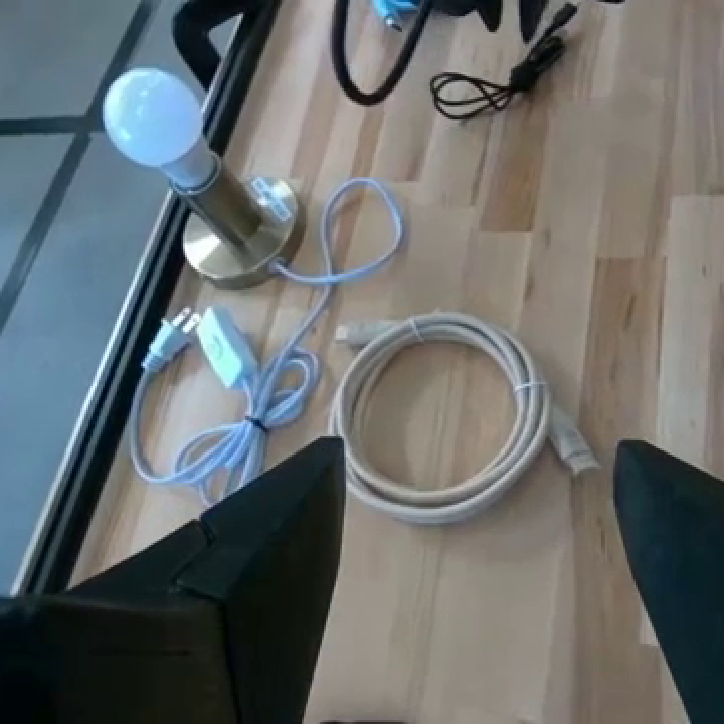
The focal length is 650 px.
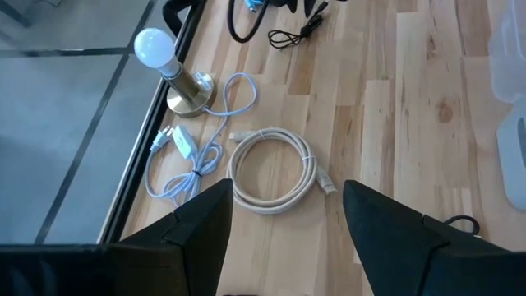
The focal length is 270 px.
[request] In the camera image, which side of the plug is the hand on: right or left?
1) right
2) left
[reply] 1
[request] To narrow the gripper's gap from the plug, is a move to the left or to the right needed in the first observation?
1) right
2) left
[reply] 2
